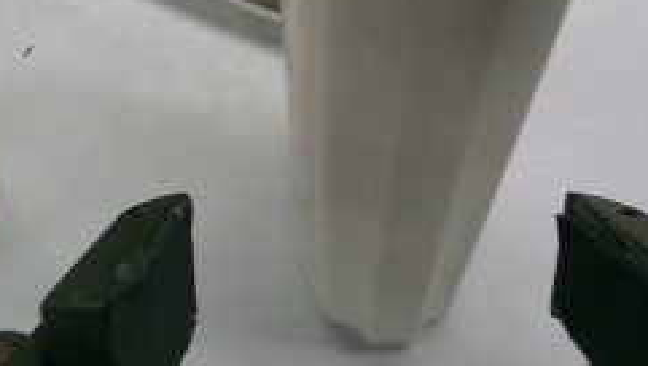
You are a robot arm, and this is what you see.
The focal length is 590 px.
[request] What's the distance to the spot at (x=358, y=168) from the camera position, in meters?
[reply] Estimated at 0.126m.
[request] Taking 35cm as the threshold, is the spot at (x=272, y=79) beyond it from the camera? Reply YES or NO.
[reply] NO
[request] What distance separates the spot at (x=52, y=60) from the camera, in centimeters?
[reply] 25.7cm from the camera.
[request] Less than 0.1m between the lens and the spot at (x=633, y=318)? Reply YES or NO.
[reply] YES
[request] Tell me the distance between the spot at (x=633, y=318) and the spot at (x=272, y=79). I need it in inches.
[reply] approx 7.5in
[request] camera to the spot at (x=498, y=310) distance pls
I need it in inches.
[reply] I'd estimate 7.5in.
